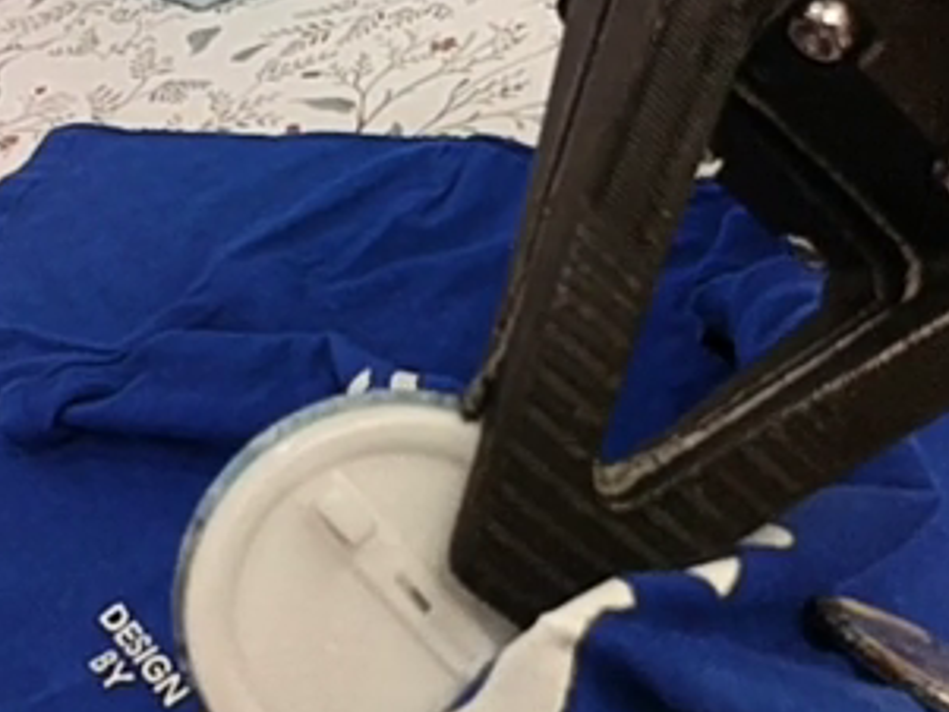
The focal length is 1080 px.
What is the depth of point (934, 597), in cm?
23.8
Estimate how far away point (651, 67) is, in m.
0.095
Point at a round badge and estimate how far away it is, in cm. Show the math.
Position in the image: (332, 637)
Opposite edges: (218, 479), (474, 679)
Apparent size = √((474 − 218)² + (679 − 479)²) = 325 px
Physical size ≈ 3.1 cm
Distance = focal length × physical size ÷ apparent size = 1080 × 3.1 ÷ 325 = 10.3 cm
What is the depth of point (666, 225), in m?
0.098
